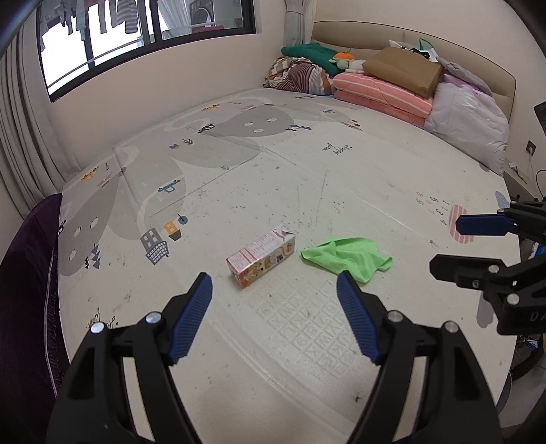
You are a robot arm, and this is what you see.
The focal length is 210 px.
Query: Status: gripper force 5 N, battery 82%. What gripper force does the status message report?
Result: 5 N
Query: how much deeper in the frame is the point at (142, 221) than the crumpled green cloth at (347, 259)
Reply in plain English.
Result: About 8.2 cm further away.
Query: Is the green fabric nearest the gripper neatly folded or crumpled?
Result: Crumpled
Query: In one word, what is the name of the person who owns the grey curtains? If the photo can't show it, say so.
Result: Unknown
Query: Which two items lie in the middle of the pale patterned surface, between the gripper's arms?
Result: A small box and a green cloth
